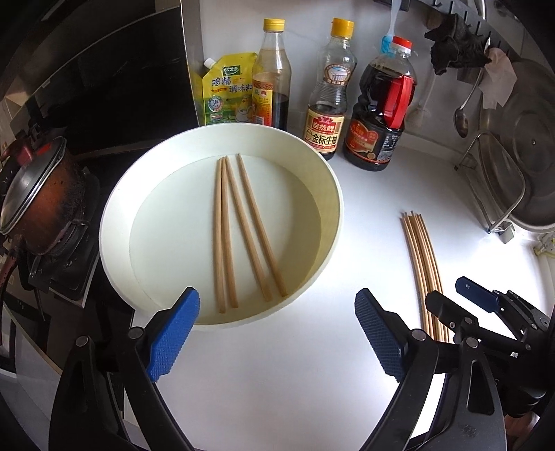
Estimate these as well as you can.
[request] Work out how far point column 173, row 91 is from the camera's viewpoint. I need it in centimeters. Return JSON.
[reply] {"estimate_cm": 29.7}
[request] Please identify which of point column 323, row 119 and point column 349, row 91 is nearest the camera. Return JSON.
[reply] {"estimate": "point column 323, row 119"}
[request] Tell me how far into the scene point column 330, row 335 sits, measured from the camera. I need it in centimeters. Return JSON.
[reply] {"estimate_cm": 21.7}
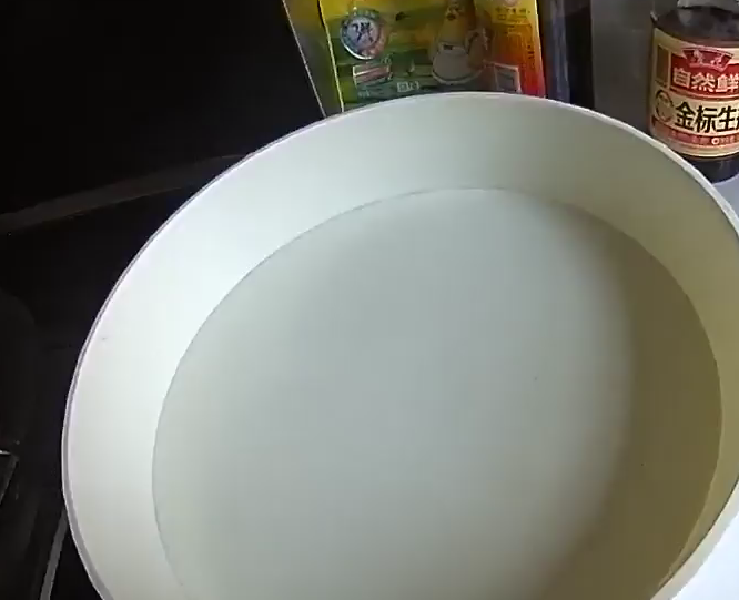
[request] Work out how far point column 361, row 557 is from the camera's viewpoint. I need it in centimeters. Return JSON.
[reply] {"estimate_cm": 25.1}
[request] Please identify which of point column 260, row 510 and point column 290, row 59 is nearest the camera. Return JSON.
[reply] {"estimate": "point column 260, row 510"}
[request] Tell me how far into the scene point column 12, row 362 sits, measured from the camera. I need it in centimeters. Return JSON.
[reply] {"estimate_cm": 36.1}
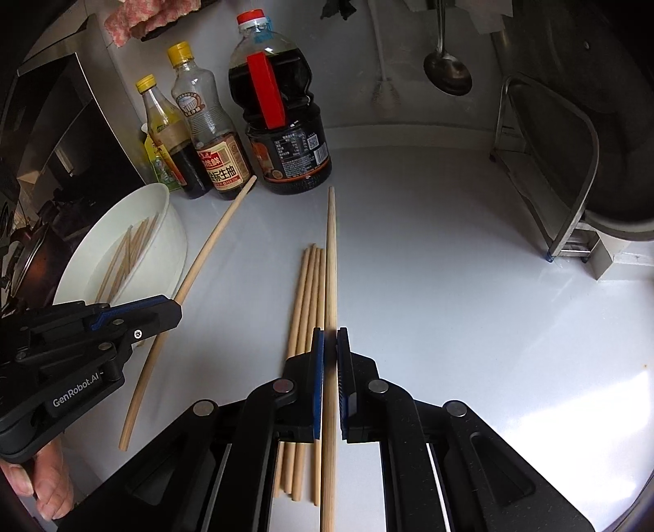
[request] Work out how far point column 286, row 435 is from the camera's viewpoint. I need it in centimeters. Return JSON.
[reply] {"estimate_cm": 6.7}
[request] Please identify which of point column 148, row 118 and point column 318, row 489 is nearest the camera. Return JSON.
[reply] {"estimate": "point column 318, row 489"}
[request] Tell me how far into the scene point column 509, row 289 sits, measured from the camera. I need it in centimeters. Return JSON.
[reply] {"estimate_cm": 19.9}
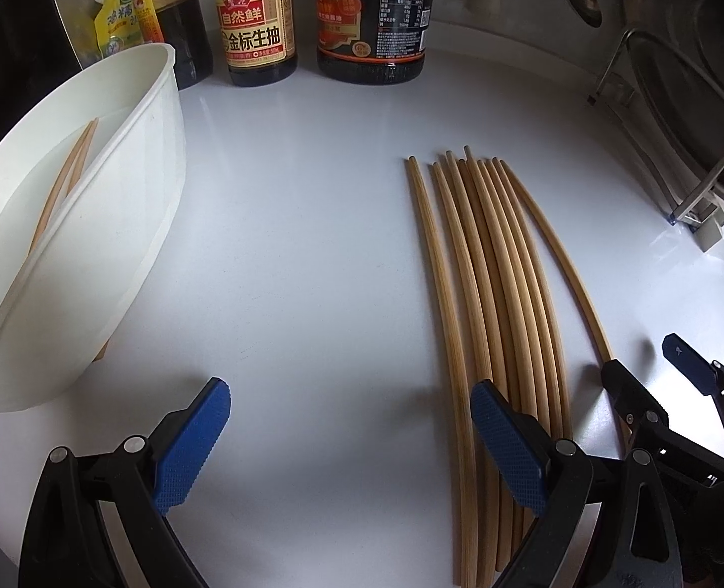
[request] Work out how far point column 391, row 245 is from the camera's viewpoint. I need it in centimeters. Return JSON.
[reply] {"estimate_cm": 15.4}
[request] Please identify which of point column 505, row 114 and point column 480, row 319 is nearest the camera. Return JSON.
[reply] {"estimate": "point column 480, row 319"}
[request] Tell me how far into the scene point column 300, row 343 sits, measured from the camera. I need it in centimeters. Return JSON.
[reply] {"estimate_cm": 13.1}
